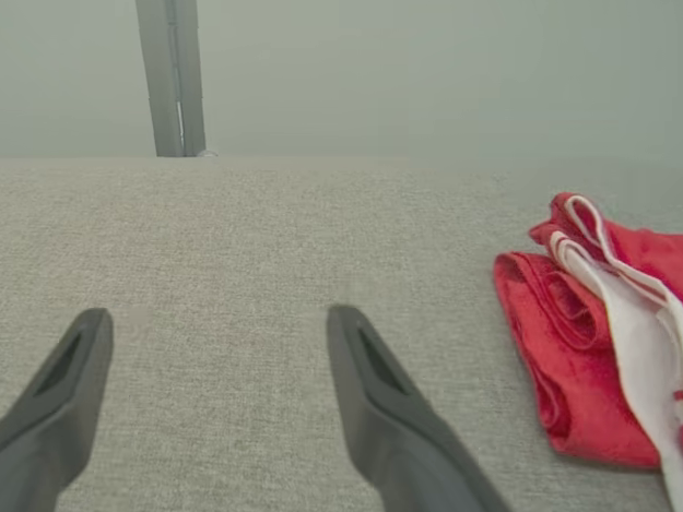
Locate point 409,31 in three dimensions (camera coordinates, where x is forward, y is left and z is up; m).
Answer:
(0.700, -0.076, 0.271)

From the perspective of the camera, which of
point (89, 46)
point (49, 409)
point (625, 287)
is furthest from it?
point (89, 46)

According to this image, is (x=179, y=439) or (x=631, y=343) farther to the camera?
(x=631, y=343)

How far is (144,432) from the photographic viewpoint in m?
0.196

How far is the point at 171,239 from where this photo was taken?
1.009ft

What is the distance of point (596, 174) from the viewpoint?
0.456 m

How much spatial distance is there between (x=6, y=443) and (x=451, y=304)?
24.1 centimetres

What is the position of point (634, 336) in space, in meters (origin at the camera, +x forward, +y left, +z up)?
(0.243, -0.111, -0.032)

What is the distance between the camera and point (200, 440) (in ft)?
0.647

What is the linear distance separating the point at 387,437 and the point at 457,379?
6.60 inches

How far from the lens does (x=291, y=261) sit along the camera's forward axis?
0.299 m

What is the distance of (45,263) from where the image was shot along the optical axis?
275 millimetres

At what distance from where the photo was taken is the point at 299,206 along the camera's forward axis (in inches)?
14.12

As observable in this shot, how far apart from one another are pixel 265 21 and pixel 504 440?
60.1 centimetres

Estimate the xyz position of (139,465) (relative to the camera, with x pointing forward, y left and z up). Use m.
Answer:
(0.185, 0.073, -0.077)

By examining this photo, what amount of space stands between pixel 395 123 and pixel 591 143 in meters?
0.249

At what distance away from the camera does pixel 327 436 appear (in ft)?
0.683

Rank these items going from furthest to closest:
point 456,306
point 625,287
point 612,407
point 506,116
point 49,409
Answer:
point 506,116 > point 456,306 > point 625,287 > point 612,407 > point 49,409

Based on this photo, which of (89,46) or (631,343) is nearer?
(631,343)

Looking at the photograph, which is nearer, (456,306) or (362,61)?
(456,306)

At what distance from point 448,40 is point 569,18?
0.133m

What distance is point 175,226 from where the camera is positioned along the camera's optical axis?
0.322 metres

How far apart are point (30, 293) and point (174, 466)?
13.4 cm
